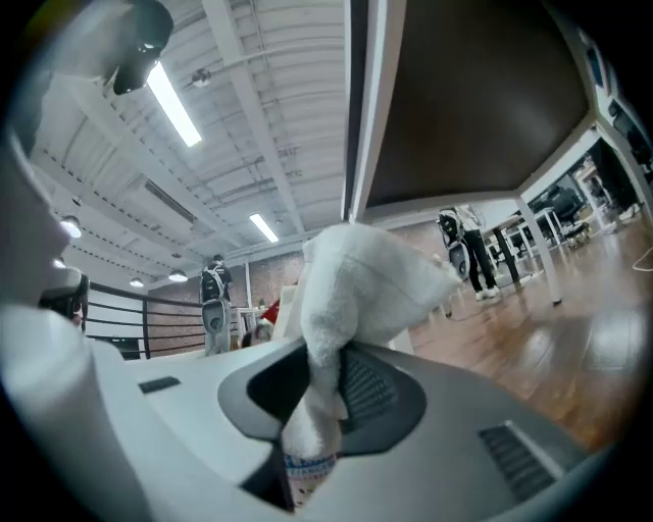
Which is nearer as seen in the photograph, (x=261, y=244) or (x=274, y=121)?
(x=274, y=121)

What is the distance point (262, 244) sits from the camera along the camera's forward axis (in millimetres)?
4391

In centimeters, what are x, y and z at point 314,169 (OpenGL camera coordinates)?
(-22.3, 178.4, -280.8)

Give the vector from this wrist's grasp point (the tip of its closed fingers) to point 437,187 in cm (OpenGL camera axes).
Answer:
(39.7, 30.6, -33.4)

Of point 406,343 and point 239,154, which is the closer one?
point 406,343

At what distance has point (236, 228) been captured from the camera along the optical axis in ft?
12.748

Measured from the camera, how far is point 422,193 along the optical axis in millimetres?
466

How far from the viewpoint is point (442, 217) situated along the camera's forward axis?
1615 mm

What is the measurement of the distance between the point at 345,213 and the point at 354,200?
10.2 centimetres

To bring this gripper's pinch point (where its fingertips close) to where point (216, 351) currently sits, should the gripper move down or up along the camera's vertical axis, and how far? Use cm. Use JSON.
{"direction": "down", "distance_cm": 121.8}

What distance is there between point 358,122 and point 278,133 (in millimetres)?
2542

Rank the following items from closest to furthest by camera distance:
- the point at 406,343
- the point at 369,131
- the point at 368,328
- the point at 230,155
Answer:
the point at 368,328 < the point at 369,131 < the point at 406,343 < the point at 230,155

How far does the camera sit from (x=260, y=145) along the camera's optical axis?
69.68 inches

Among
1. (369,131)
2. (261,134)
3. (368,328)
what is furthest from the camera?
(261,134)

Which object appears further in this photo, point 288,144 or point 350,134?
point 288,144

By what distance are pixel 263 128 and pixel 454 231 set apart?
9.045ft

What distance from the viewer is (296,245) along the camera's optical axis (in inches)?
184.27

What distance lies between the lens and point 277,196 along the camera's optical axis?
10.616 ft

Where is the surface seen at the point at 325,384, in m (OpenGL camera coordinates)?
(0.000, -0.087, -0.089)

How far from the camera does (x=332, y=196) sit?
3698 millimetres

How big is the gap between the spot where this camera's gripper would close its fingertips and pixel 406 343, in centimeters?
36.4

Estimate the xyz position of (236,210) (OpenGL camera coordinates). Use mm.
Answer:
(-2125, 1151, -3252)

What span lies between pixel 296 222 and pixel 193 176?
8.147ft

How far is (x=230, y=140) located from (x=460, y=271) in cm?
375.0

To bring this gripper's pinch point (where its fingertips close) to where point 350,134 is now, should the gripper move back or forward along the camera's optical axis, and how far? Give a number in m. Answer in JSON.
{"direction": "forward", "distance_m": 0.141}

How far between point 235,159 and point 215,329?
267.7cm

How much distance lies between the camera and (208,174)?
217.2cm
